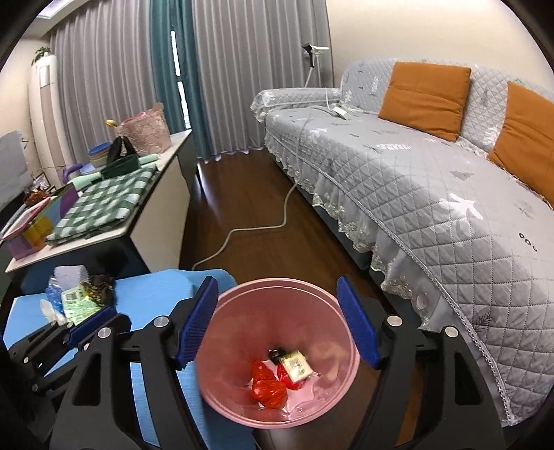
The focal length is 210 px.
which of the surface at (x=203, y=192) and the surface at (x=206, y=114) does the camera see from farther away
The surface at (x=206, y=114)
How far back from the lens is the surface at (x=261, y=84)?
173 centimeters
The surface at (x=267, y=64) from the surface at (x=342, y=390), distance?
227 centimeters
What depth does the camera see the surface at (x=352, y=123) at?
82 centimeters
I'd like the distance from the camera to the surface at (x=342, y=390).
20 centimeters
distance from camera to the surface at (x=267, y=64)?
161 centimeters
